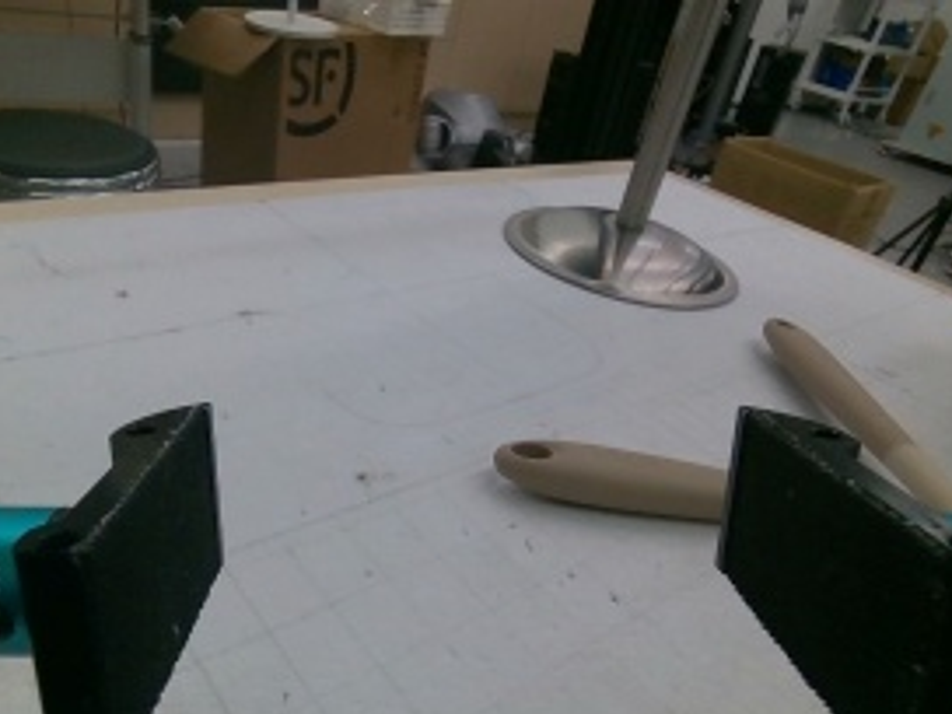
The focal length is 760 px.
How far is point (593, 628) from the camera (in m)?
0.22
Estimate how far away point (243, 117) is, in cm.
177.2
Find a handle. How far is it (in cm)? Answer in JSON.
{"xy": [596, 477], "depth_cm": 25.4}
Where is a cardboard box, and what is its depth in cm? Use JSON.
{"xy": [813, 190], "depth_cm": 195.6}
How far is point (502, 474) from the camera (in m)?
0.26
